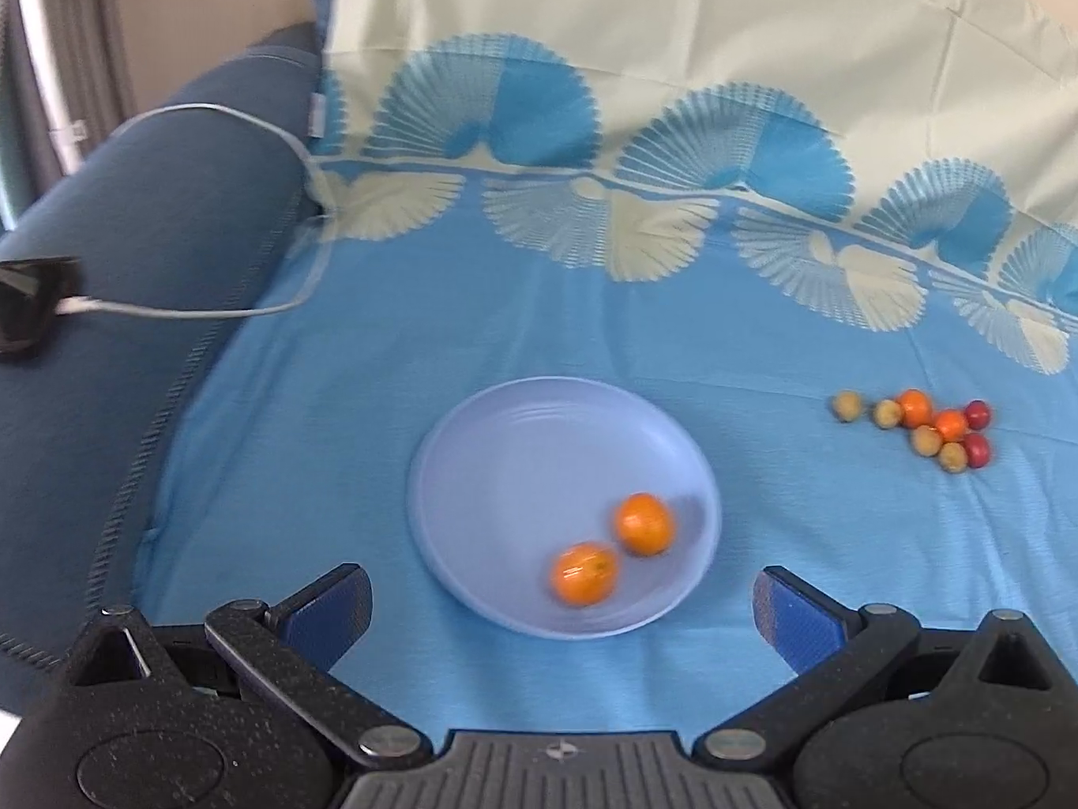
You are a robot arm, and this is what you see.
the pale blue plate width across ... 0.20 meters
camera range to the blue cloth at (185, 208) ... 0.35 meters
